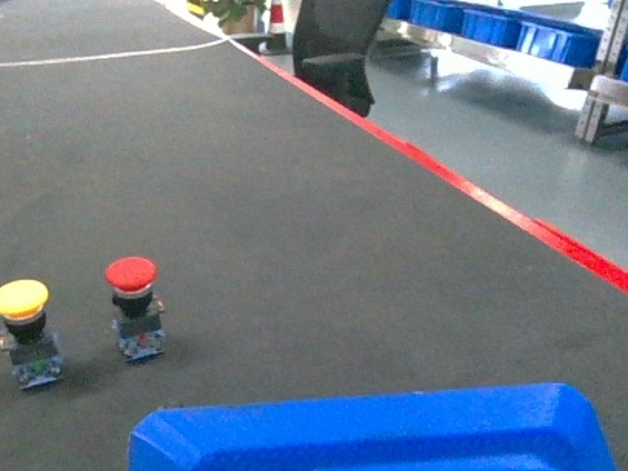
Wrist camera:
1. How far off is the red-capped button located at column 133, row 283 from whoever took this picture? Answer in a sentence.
The depth of the red-capped button located at column 133, row 283 is 45.0 cm.
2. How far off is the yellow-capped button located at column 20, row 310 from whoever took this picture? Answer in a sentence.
The depth of the yellow-capped button located at column 20, row 310 is 41.6 cm.
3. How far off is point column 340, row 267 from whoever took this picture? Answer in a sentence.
The depth of point column 340, row 267 is 63.5 cm.
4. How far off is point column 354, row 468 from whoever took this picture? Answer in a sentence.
The depth of point column 354, row 468 is 6.2 cm.
